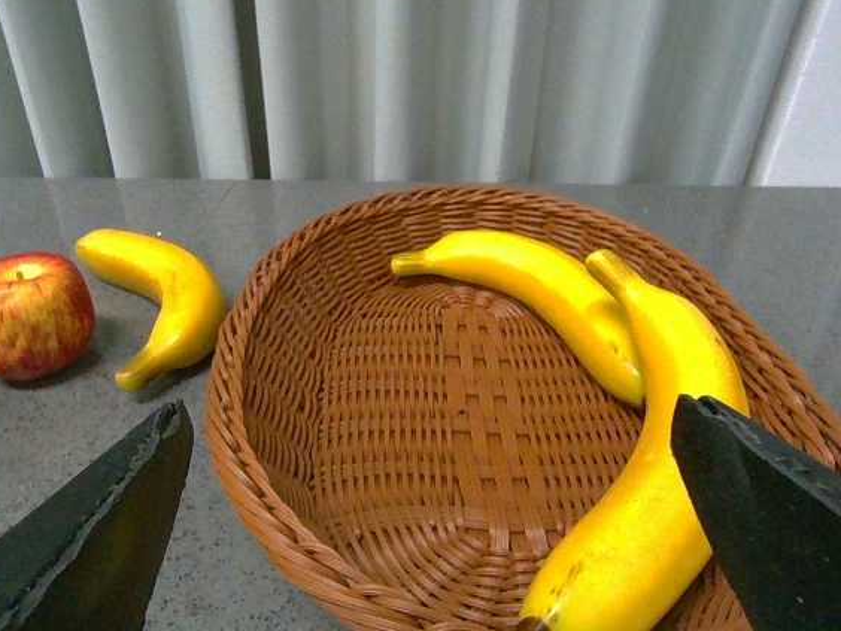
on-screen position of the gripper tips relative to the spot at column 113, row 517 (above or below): above
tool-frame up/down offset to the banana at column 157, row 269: down 12.0cm
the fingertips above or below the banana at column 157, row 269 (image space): below
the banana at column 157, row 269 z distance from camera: 39.1cm
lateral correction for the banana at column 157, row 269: left
